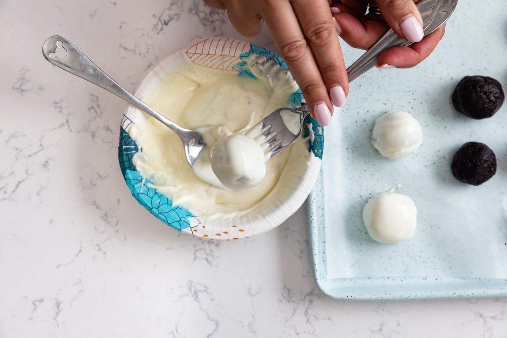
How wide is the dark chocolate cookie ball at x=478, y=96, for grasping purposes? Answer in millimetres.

I'd say 35 millimeters.

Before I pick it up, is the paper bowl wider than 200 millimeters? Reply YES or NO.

NO.

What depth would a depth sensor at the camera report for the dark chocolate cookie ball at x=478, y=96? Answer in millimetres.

Approximately 414 millimeters.

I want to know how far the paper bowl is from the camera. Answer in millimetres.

Close to 392 millimeters.

